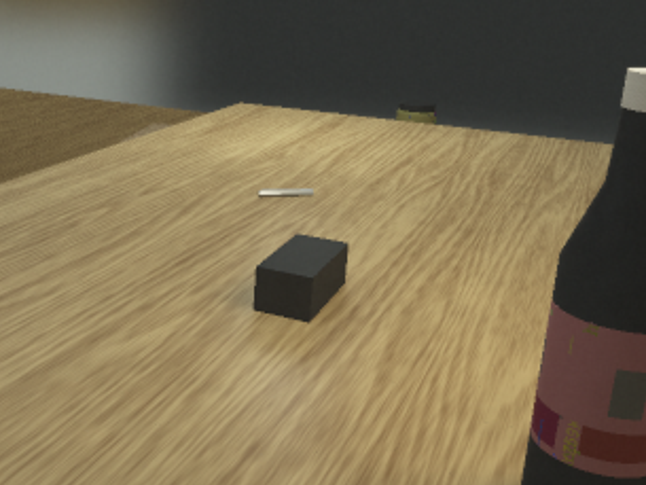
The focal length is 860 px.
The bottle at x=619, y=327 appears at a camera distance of 44cm.
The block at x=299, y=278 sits 69cm from the camera.
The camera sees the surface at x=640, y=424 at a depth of 45cm.
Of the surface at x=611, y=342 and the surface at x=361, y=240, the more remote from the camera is the surface at x=361, y=240.
